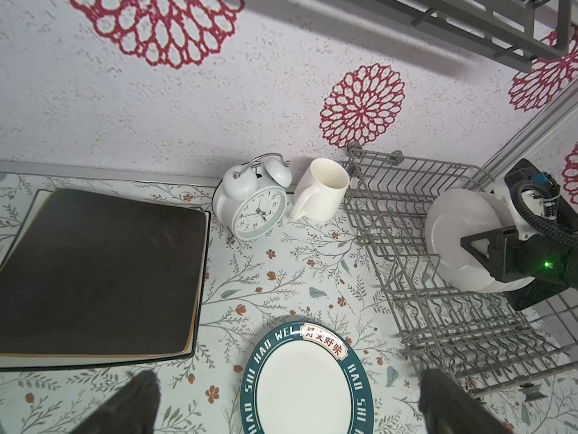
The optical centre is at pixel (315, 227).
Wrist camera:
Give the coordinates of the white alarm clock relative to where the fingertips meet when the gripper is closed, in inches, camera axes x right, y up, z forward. (-2.5, 3.5, 10.5)
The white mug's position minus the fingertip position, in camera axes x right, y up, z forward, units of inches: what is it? (1.5, 4.4, 14.9)
